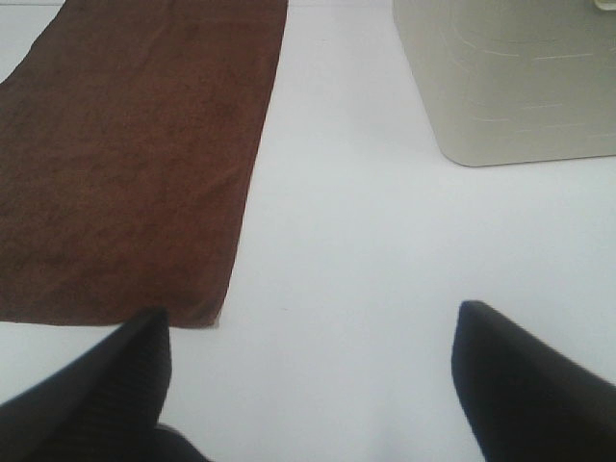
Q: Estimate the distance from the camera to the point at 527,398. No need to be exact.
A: approximately 86 millimeters
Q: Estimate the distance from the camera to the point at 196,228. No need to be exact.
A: approximately 424 millimeters
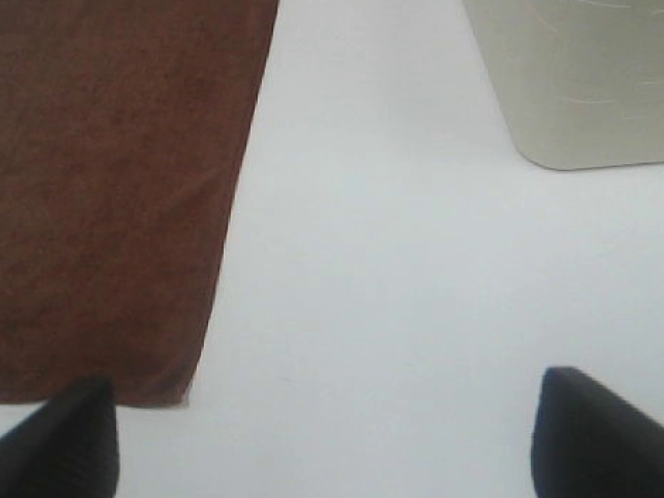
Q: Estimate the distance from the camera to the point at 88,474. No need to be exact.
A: approximately 106 millimeters
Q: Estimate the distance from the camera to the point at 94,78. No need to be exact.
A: approximately 522 millimeters
